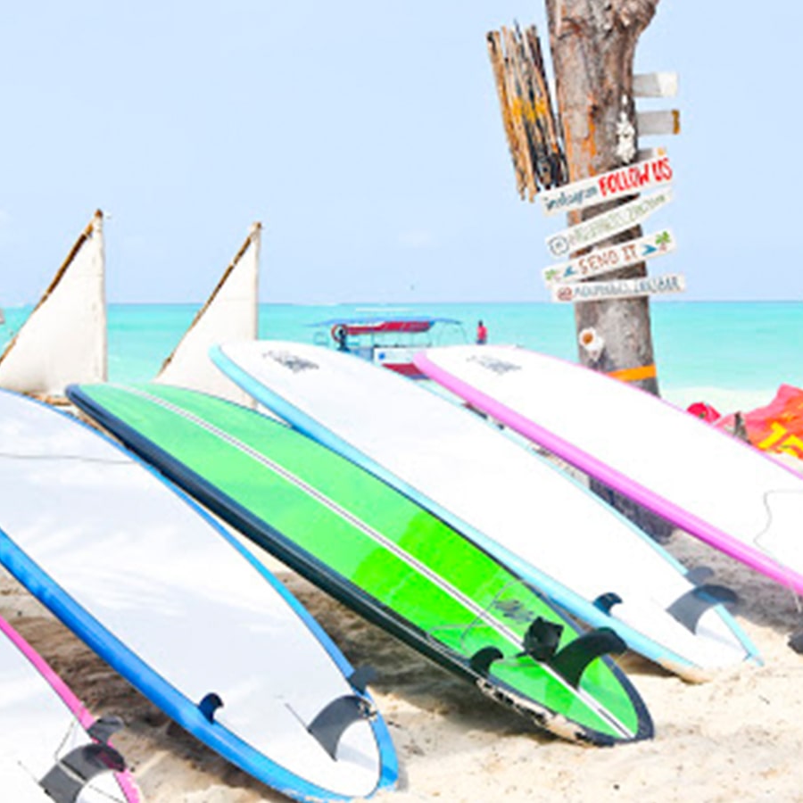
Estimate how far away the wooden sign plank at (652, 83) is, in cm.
543.4
